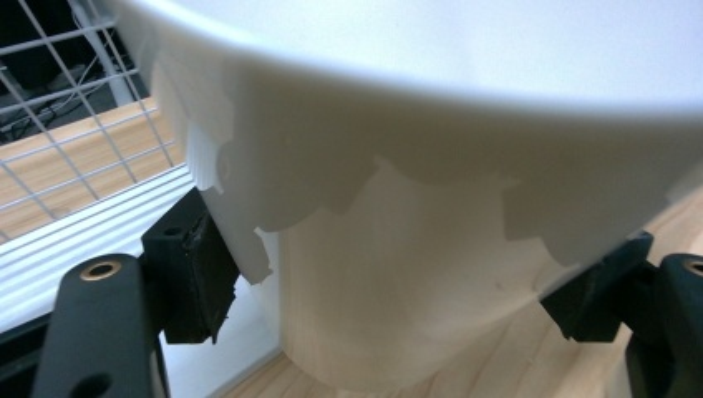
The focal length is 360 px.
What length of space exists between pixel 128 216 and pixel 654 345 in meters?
0.250

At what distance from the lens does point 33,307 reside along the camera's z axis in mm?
182

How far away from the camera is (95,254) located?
7.96 inches

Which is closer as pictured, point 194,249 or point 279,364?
point 194,249

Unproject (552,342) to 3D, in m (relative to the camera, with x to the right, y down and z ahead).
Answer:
(0.103, 0.073, 0.182)

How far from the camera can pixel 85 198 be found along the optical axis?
25.1cm

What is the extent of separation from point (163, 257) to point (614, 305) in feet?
0.320

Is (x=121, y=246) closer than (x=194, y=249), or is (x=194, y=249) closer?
(x=194, y=249)

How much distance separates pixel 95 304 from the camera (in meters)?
0.061

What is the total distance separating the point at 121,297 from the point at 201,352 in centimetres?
12.2

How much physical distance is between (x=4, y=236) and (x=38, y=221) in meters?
0.021

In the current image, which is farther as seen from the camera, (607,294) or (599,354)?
(599,354)

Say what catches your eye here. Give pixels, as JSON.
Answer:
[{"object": "white paper cup", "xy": [431, 231]}]

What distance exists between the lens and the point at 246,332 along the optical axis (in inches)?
6.85

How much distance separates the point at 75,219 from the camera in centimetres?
22.1

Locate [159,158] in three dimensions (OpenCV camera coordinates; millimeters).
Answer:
(-150, -32, 280)

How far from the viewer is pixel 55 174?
0.881 feet

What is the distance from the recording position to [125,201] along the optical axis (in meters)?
0.231
